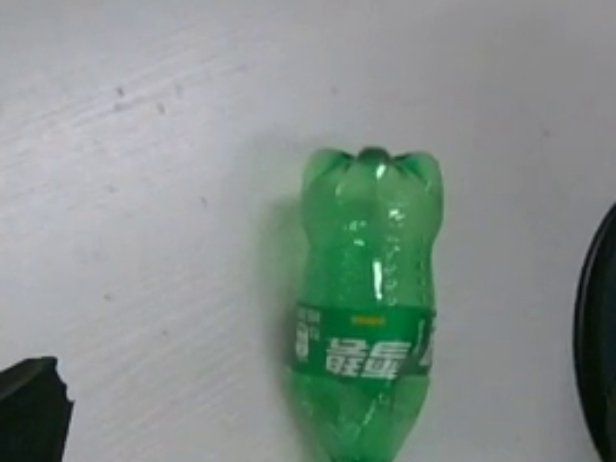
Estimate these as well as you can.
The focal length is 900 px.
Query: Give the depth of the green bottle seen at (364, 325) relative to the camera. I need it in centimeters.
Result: 36.0 cm.
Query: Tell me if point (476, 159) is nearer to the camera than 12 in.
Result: No.
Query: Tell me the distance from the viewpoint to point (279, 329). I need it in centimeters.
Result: 40.3 cm.
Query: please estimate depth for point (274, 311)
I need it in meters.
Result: 0.404 m.
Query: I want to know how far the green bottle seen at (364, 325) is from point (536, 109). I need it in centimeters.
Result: 18.8 cm.
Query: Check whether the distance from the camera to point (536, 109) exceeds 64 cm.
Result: No.
